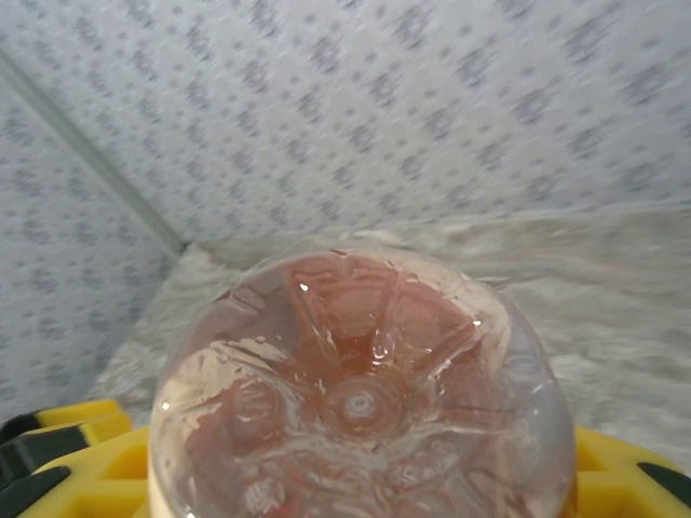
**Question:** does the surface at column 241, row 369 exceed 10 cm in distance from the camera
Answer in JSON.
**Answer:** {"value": false}

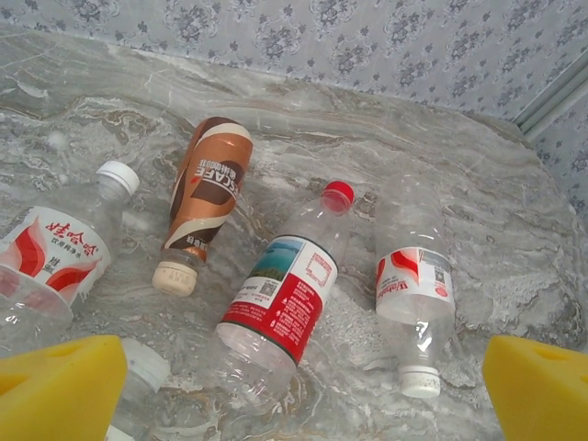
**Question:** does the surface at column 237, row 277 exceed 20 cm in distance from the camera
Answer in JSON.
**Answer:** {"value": true}

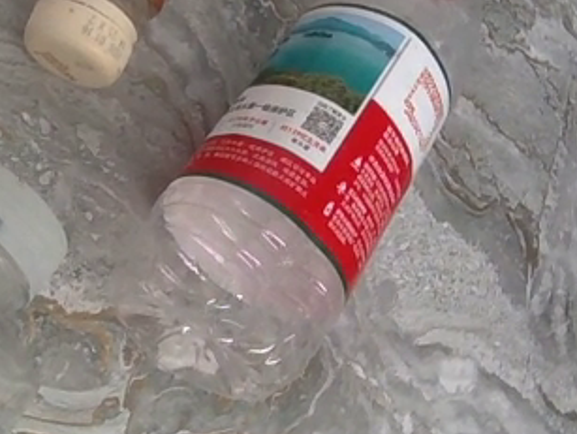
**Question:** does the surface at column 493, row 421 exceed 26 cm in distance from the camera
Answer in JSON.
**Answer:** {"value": true}

